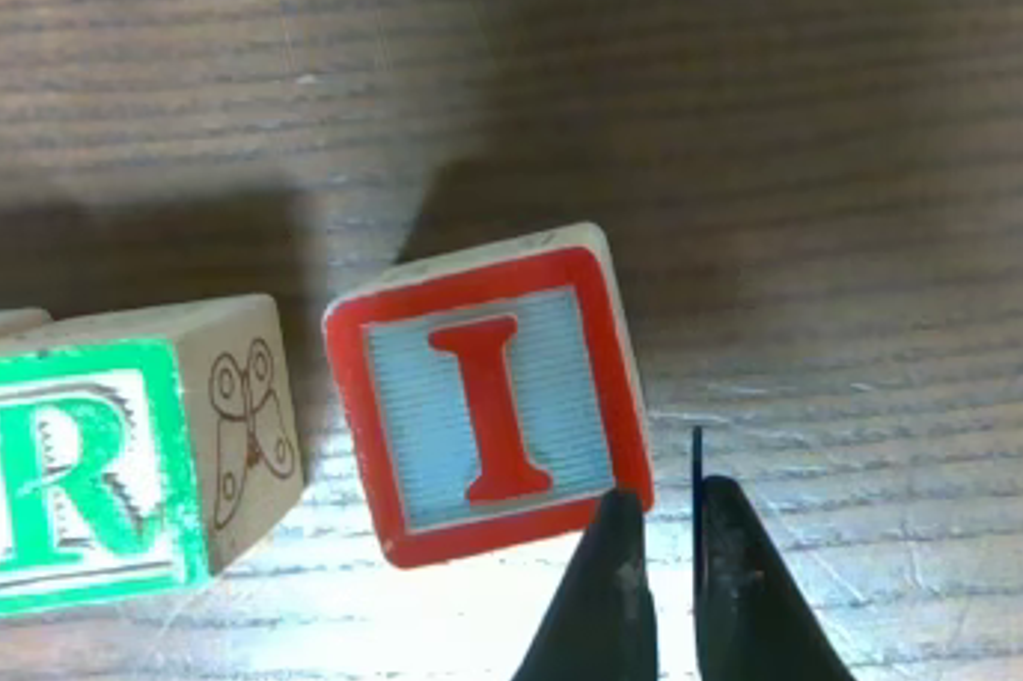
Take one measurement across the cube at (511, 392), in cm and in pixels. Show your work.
Actual size ≈ 3.0 cm
Opposite edges: (353, 430), (633, 363)
Size in pixels = √((633 - 353)² + (430 - 363)²) = 288 px
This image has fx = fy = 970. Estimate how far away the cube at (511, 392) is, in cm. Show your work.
Distance = focal length · actual size / size in pixels = 970 · 3.0 / 288 = 10.1 cm
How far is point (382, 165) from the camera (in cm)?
12.9
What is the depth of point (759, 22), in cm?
12.9
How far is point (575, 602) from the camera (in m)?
0.072
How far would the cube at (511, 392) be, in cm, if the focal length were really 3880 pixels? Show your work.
Distance = focal length · actual size / size in pixels = 3880 · 3.0 / 288 = 40.4 cm
